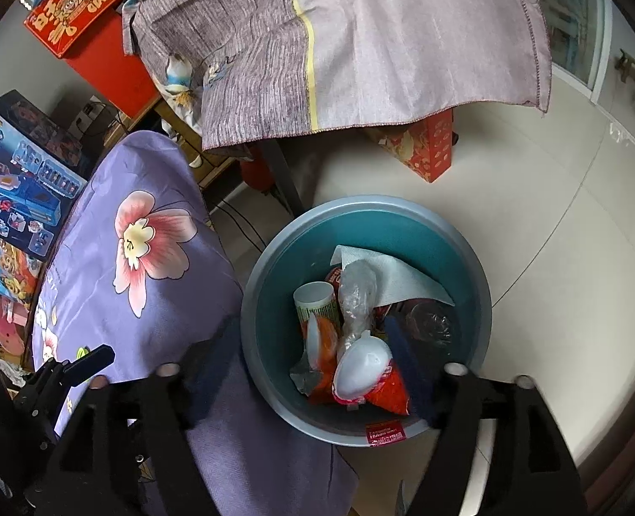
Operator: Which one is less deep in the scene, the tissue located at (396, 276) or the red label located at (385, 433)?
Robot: the red label
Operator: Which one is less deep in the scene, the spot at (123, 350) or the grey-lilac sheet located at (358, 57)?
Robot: the spot at (123, 350)
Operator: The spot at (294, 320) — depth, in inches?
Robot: 13 inches
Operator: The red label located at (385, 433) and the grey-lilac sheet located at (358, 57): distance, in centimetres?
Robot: 48 centimetres
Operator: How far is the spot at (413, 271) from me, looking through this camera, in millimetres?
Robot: 279 millimetres
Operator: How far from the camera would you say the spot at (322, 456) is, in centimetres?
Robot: 20 centimetres
